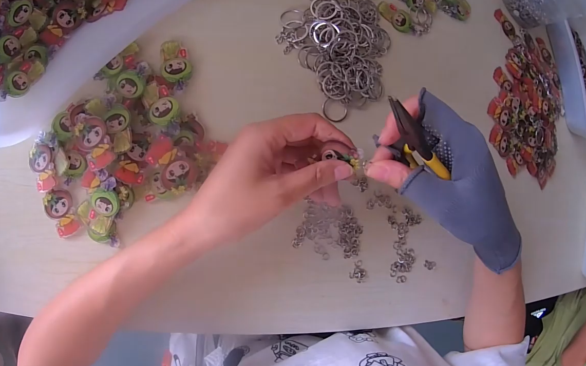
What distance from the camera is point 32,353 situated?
0.560ft

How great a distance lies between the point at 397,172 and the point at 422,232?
14.0 cm

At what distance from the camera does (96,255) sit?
237 mm

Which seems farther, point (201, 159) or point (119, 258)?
point (201, 159)

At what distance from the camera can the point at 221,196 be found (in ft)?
0.64

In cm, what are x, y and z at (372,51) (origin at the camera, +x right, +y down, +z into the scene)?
(8.1, -13.1, 28.9)

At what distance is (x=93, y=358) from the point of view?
0.20 meters

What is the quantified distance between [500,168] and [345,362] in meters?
0.30

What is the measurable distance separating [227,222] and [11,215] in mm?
230

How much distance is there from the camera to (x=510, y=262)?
0.20 metres

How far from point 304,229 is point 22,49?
1.004ft

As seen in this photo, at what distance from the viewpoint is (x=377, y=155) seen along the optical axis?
0.704 feet

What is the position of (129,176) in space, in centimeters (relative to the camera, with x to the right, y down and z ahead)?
(-13.2, -0.8, 23.5)

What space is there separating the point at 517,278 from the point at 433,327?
15.8 cm

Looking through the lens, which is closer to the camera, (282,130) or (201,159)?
(282,130)

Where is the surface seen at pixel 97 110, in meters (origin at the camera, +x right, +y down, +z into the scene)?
(-0.156, -0.066, 0.220)

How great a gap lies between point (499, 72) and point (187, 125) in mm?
385

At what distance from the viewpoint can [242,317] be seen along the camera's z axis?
0.28 metres

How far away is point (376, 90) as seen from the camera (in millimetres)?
285

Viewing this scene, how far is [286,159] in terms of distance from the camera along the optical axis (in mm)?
237
